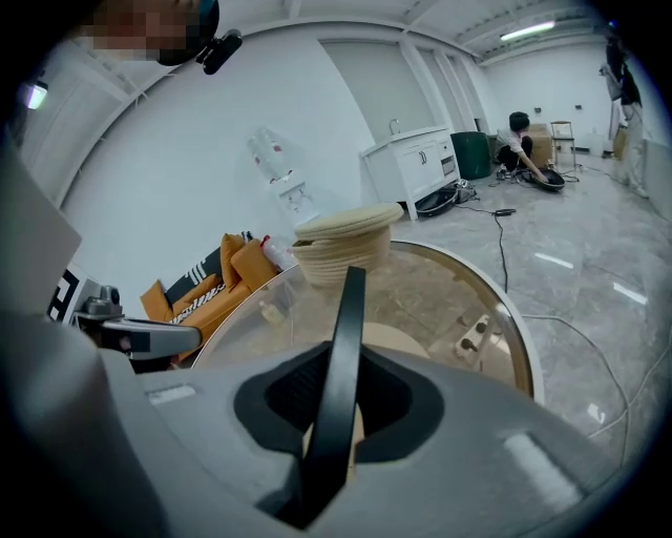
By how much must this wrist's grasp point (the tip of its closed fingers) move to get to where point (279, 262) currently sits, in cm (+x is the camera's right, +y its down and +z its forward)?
(-52.6, -6.9, 125.2)

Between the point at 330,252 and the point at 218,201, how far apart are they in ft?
5.296

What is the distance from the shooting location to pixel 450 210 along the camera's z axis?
1307mm

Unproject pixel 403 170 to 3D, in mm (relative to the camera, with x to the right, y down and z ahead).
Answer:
(582, -852, 1276)

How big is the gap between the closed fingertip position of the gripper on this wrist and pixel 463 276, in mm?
198

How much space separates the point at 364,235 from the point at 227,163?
1.689 metres

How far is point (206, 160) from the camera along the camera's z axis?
106.8cm

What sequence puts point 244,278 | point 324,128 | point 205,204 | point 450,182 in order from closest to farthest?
point 244,278, point 205,204, point 324,128, point 450,182

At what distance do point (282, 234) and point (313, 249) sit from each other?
4.727 ft

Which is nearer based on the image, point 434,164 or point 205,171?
point 205,171

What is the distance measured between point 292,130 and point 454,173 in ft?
6.164

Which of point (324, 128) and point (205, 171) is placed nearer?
point (205, 171)

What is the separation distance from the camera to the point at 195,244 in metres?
1.277

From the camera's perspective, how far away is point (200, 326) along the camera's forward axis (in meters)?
0.863

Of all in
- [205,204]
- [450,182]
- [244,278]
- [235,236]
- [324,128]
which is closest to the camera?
[244,278]

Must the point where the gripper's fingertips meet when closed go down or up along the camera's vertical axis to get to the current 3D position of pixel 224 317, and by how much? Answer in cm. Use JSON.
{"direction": "down", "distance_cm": 31.5}

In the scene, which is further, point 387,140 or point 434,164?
point 434,164

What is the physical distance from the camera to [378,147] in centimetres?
128.6

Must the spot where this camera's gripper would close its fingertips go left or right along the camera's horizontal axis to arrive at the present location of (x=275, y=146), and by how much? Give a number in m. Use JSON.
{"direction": "left", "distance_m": 0.521}

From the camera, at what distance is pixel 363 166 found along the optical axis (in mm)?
1610

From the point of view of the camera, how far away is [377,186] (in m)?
1.687

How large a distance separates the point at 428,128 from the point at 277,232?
1918 mm

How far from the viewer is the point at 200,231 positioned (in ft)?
4.133

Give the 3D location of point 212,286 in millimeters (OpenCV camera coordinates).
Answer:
(-1122, 197, 1177)

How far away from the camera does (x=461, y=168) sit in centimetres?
174.5

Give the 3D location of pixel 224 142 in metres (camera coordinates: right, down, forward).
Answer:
(-1.084, -1.139, 1.072)

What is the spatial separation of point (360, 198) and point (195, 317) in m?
1.914
